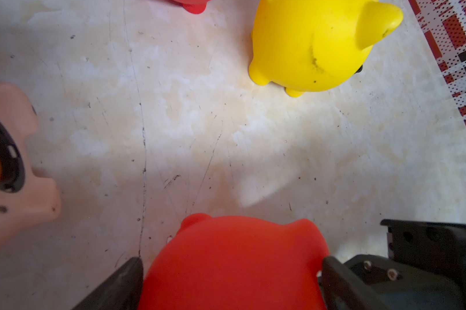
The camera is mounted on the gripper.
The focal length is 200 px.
Q: is the yellow piggy bank at pixel (319, 28) on the gripper's right side
A: yep
Q: From fingertips to the red piggy bank at pixel (242, 262), what's the distance? Answer in centimeters. Leave out the unit.
A: 1.4
Q: Where along the depth axis is the yellow piggy bank at pixel (319, 28), counting from the camera? Answer in centimeters. Leave out the unit.
A: 15.1
Q: How far is the yellow piggy bank at pixel (319, 28) displaced vertically from the end effector's aim, in the end effector frame? Answer in centimeters.
A: up 10.4
